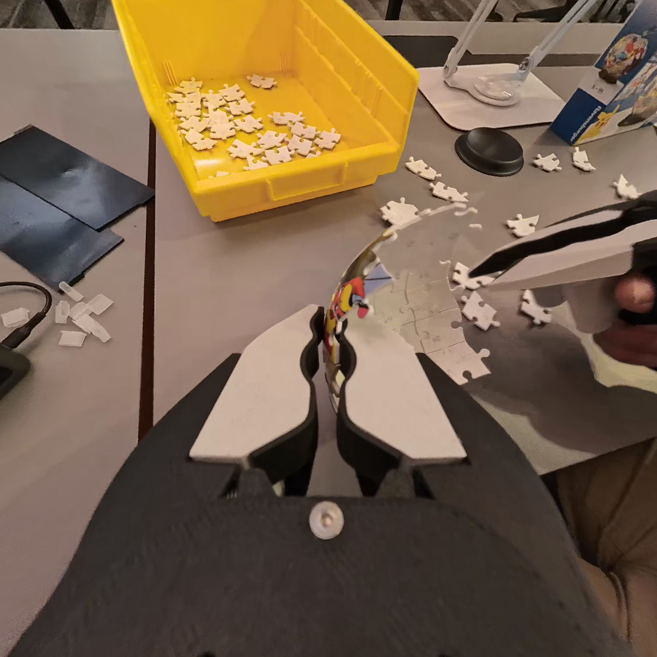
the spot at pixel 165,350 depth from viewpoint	21.8 centimeters
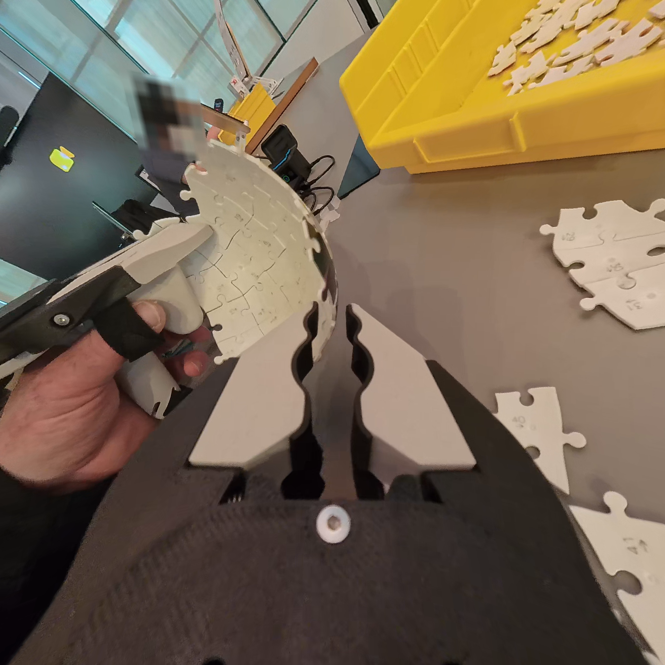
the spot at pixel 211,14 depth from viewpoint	327.1 centimeters
